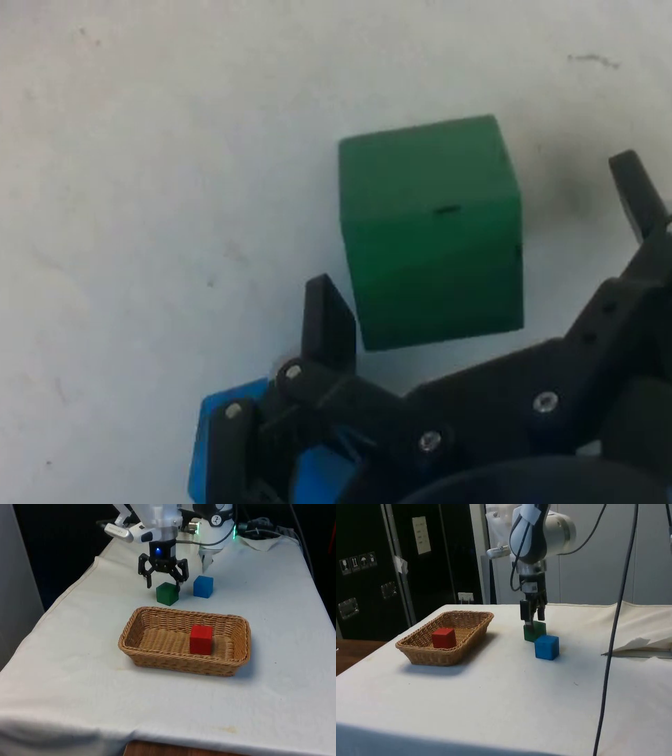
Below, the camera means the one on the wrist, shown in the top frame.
Prompt: Verify: width of the green block located at (431, 228) > 3.3in? Format: JSON
Response: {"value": false}

Prompt: Compute the depth of the green block located at (431, 228) in camera coordinates. In inches, please. Format: JSON
Response: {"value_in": 9.0}

